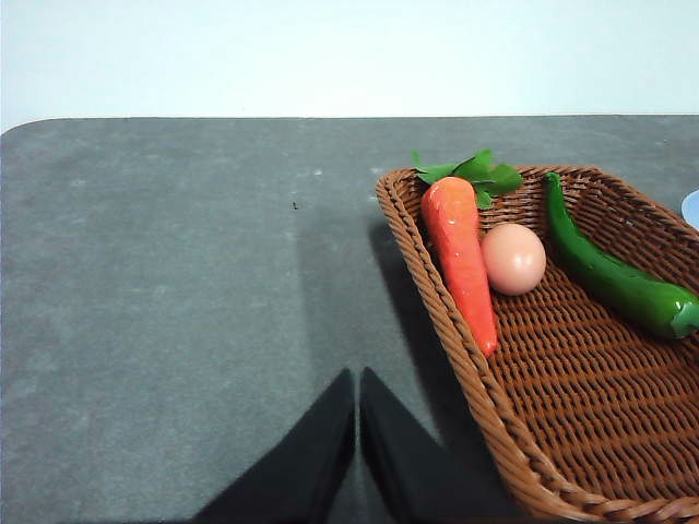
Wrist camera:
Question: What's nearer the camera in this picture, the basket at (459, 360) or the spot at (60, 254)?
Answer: the basket at (459, 360)

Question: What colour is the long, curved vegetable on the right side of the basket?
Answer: Dark green.

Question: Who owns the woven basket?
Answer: Can't tell from the photo.

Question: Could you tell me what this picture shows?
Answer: A brown wicker basket on a grey tabletop holds a carrot with leafy tops, an egg-like round object and a long green vegetable, with dark gripper tips at the bottom edge.

